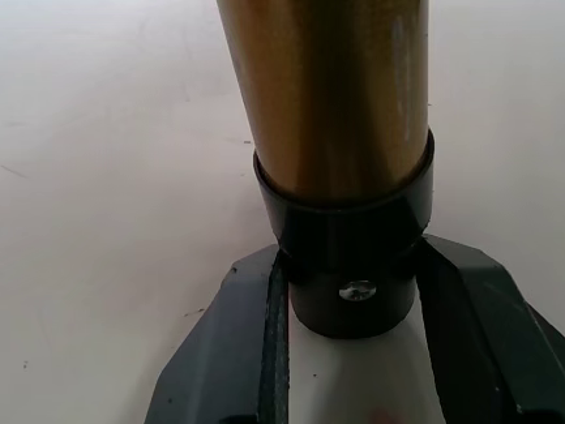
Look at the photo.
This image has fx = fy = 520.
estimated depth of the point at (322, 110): 6.4 centimeters.
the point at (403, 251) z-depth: 8.3 centimeters.
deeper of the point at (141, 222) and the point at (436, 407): The point at (141, 222).
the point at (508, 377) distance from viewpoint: 6.1 centimeters.
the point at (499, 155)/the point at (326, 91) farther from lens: The point at (499, 155).
